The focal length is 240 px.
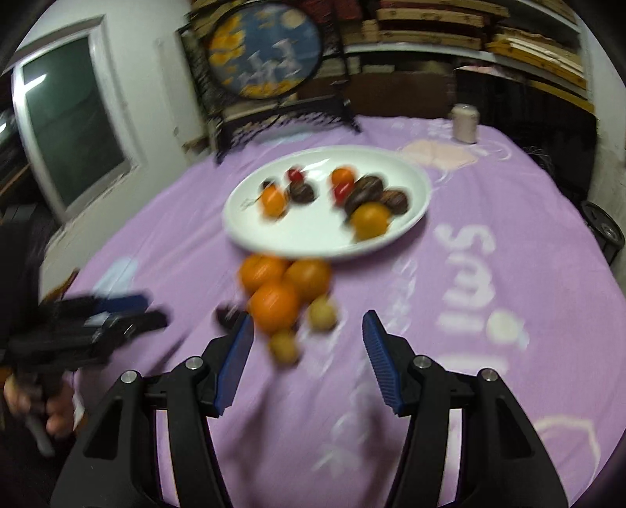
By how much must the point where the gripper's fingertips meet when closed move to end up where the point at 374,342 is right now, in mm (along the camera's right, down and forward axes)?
(28, 3, -29)

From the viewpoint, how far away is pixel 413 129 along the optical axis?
52.4 centimetres

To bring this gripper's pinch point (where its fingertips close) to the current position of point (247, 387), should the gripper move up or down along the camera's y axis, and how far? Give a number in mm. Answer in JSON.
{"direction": "down", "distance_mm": 61}

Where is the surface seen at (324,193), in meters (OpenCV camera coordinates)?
(0.019, -0.085, 0.322)

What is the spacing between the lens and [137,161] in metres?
1.08

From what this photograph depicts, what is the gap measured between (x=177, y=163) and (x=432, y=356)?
1629mm

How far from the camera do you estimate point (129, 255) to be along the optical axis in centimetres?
31.4

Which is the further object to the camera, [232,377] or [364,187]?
[364,187]

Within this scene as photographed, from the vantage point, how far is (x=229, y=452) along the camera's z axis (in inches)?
4.53

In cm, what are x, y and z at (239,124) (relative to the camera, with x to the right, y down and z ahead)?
(-19.3, -35.9, 56.6)

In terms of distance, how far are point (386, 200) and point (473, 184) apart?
0.563 ft

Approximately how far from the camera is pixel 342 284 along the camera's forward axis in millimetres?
212

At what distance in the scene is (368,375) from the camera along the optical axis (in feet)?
0.48

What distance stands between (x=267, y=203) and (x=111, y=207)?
1.27 meters

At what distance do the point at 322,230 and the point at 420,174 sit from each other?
0.15 meters

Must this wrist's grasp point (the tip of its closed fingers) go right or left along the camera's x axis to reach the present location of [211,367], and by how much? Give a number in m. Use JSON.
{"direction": "left", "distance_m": 0.037}

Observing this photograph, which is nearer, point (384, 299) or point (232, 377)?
point (232, 377)

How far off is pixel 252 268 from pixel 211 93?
1.897 ft

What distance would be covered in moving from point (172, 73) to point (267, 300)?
167.2 cm

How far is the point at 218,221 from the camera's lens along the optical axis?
1.048 feet

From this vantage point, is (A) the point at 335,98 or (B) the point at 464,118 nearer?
(B) the point at 464,118

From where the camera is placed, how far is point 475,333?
0.479 feet

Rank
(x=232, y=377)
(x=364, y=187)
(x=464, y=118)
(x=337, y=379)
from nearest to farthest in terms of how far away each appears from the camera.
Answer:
(x=232, y=377)
(x=337, y=379)
(x=364, y=187)
(x=464, y=118)

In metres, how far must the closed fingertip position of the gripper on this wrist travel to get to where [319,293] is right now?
0.06

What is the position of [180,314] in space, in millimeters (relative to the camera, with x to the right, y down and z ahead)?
(-132, 60, 216)

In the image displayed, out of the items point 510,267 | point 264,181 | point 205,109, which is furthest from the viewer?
point 205,109

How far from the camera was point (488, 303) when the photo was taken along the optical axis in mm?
160
